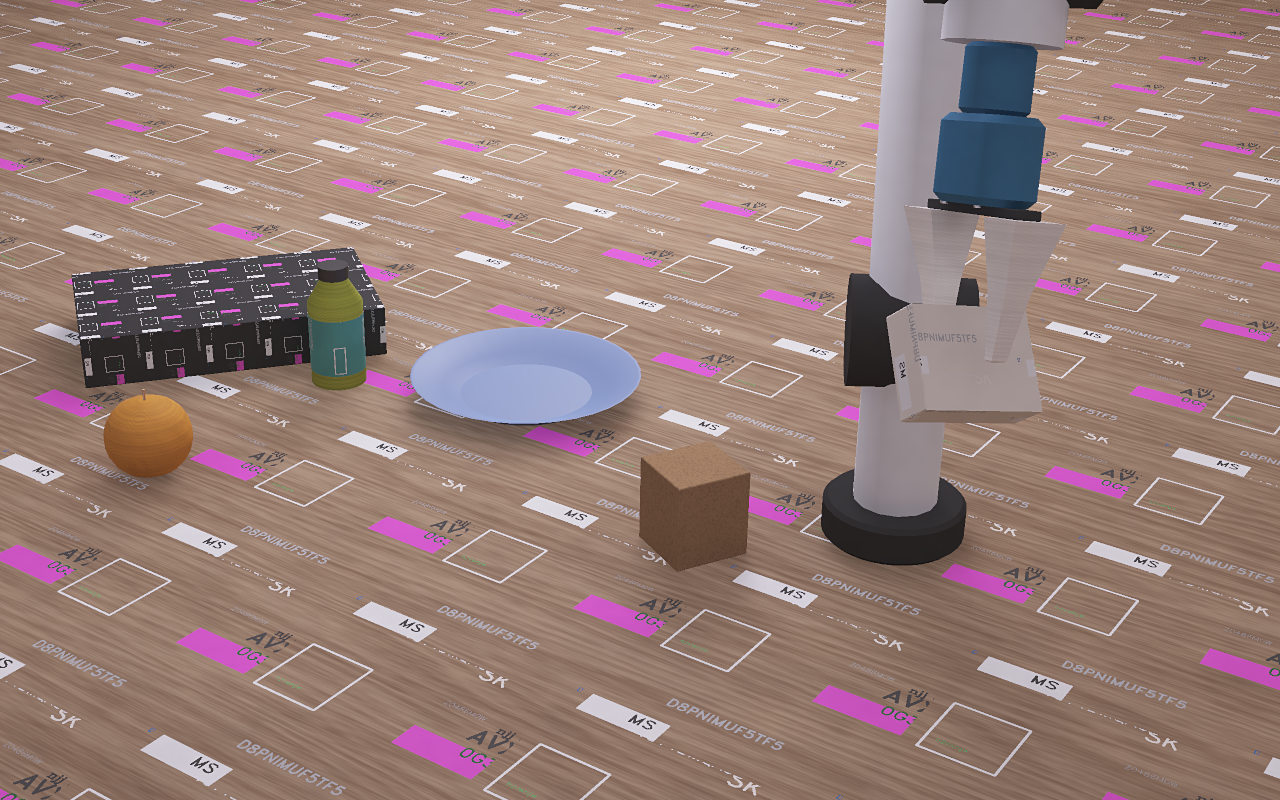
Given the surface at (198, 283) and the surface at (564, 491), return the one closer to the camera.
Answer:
The surface at (564, 491)
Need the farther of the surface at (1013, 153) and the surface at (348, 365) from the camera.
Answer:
The surface at (348, 365)
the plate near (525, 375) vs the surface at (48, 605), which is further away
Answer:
The plate near (525, 375)
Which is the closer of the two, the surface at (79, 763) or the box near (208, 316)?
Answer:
The surface at (79, 763)
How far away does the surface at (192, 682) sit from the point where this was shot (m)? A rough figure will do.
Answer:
~1.3 m
